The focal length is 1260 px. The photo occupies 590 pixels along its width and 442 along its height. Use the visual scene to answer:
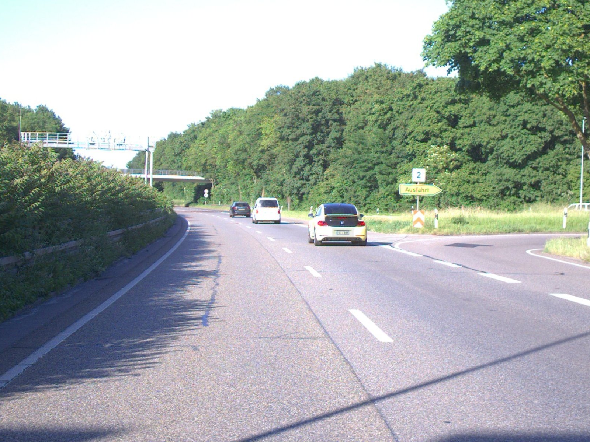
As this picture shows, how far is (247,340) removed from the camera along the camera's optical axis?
1421 cm

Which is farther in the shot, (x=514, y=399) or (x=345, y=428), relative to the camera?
(x=514, y=399)

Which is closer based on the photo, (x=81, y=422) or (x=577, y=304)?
(x=81, y=422)

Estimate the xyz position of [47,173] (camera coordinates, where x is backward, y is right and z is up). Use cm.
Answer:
(-1967, -386, 73)

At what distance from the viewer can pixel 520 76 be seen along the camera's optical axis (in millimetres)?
42526

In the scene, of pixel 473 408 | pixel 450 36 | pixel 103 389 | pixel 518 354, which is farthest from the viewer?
pixel 450 36

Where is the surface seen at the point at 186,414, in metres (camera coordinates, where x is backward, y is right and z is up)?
(-9.27, -0.80, -1.41)

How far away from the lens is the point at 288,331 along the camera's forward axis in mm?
15243

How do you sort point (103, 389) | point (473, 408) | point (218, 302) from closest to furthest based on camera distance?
point (473, 408), point (103, 389), point (218, 302)

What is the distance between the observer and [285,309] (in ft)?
60.7

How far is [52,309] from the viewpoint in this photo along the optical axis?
1809 cm

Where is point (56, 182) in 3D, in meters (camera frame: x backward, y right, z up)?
(-20.42, -3.86, 0.62)

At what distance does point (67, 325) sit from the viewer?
1571cm

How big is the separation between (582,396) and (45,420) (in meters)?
4.32

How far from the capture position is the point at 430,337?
14.6 metres

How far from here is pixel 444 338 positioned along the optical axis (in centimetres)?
1459

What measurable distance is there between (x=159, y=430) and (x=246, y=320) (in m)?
8.00

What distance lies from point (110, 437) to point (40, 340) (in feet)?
19.5

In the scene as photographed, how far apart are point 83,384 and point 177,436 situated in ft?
8.09

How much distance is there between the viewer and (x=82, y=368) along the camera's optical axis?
1168 cm

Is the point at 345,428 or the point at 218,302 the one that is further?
the point at 218,302

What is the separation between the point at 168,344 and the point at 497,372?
3.85 meters

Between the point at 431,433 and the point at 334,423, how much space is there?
0.73 metres
